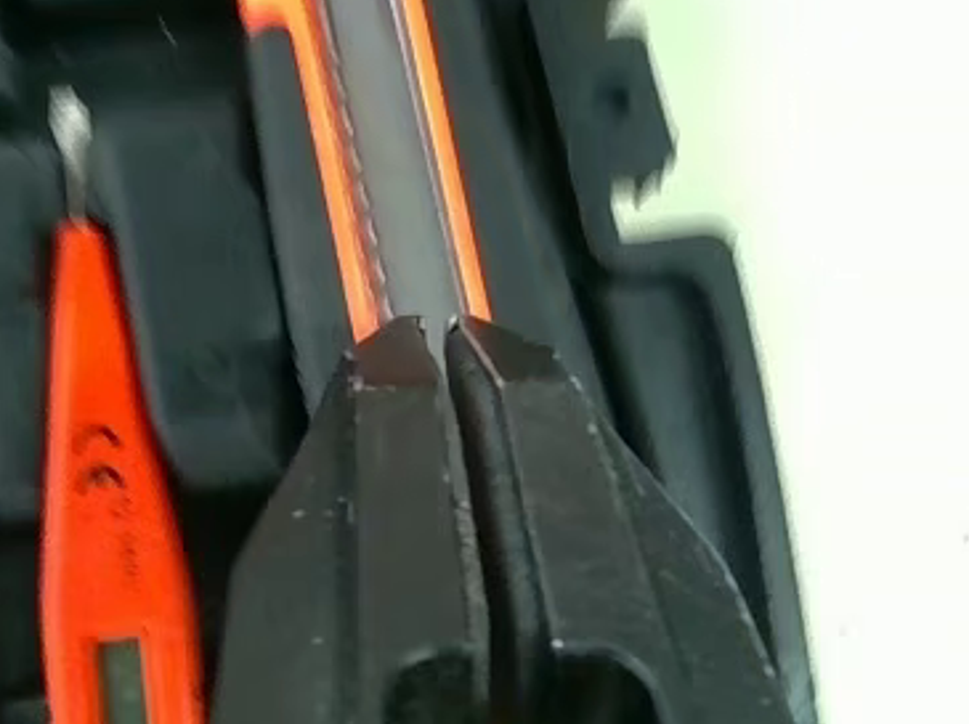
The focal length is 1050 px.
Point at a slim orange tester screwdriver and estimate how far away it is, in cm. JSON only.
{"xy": [107, 590], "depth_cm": 12.5}
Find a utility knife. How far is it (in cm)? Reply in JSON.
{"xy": [346, 59], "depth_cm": 13.5}
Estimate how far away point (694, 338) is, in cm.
12.7
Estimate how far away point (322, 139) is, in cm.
13.2
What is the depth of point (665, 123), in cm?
13.2
